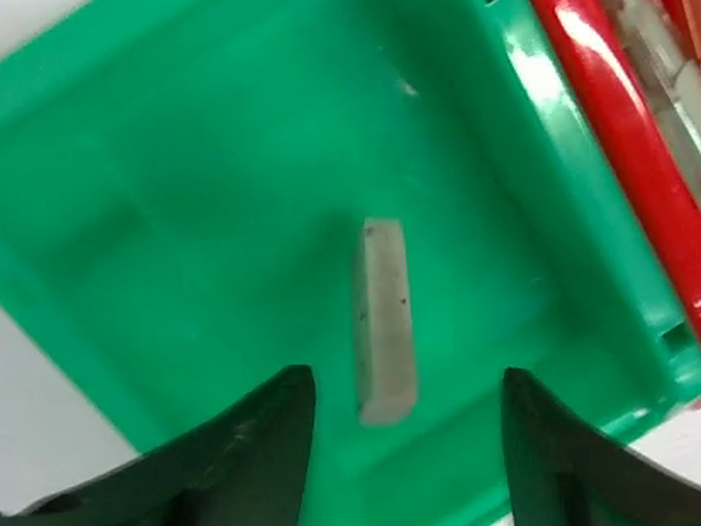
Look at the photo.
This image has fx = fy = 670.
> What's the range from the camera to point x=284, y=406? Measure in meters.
0.119
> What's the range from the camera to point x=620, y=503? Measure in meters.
0.066
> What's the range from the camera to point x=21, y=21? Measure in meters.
0.199
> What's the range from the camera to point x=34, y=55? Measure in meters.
0.127
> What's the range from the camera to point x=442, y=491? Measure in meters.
0.202
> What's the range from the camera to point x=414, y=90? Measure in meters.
0.201
